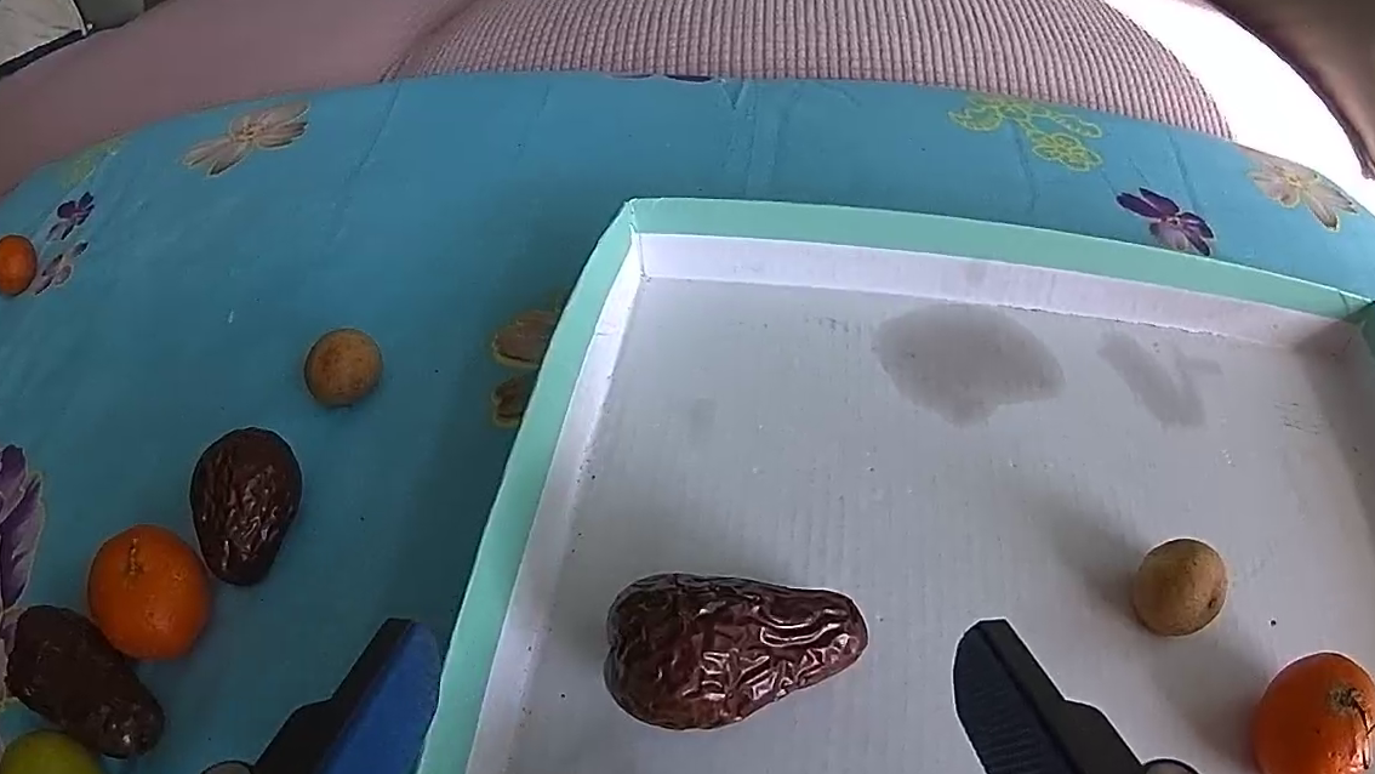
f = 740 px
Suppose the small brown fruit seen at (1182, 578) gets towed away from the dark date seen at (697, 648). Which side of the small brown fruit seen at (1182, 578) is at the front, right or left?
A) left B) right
B) right
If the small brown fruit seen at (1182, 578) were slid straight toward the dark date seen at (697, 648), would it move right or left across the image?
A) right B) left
B) left
